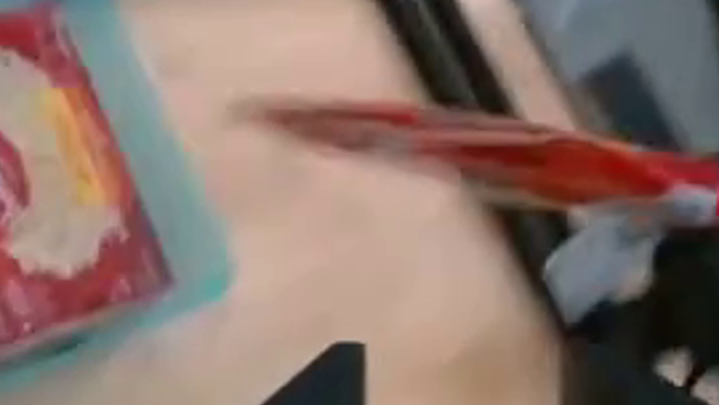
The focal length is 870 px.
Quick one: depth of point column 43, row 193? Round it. Depth: 39cm.
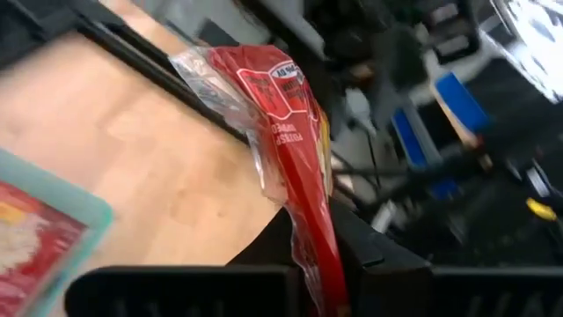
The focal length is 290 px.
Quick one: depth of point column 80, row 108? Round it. Depth: 40cm.
